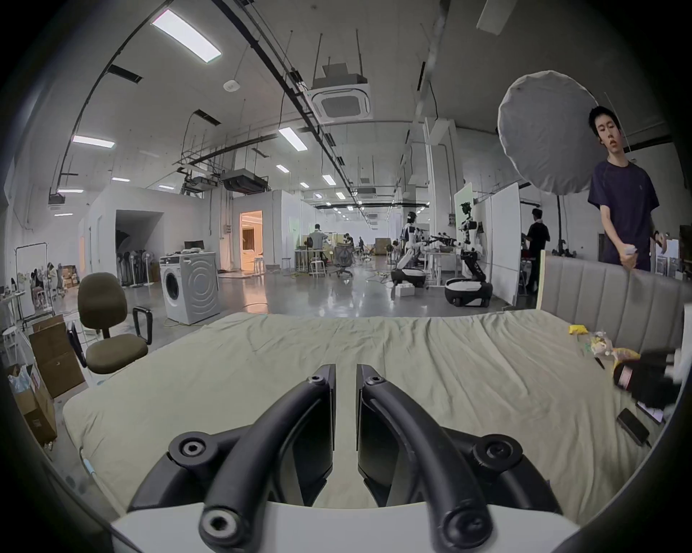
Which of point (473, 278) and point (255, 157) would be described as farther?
point (255, 157)

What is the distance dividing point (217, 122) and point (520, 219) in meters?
7.96

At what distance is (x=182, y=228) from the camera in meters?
5.47

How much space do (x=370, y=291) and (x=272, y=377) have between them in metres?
3.49

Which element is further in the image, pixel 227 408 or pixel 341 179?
pixel 341 179

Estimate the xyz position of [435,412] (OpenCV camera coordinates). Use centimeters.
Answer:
(21.0, 31.8, 38.5)

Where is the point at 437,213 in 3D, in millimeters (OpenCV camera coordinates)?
(2726, -1900, 5551)

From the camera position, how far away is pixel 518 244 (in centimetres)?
211.3

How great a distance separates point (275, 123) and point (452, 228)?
6040mm

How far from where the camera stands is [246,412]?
0.39 m

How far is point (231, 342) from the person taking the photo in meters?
0.75

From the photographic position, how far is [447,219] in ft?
17.98

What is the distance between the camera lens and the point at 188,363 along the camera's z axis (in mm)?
552

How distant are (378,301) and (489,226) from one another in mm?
2442

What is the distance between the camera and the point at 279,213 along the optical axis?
6.85 meters

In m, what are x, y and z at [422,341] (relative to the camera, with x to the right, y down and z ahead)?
(0.305, 0.259, 0.762)

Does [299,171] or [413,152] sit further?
[299,171]

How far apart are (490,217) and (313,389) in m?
4.02

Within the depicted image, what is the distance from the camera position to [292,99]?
8.815 feet

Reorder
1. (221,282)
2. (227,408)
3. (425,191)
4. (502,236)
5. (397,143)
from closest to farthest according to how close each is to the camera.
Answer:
1. (227,408)
2. (502,236)
3. (221,282)
4. (397,143)
5. (425,191)

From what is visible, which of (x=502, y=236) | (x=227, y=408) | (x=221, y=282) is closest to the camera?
(x=227, y=408)

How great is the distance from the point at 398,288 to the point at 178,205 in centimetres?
742.0

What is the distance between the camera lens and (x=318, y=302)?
3382mm
